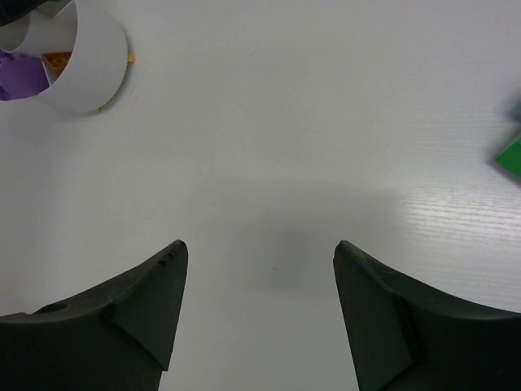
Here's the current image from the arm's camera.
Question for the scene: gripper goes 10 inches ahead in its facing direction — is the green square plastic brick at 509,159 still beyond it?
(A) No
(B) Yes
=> A
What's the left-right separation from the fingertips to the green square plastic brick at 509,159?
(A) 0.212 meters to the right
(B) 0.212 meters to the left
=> A
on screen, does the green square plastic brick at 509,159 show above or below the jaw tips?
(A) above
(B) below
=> A
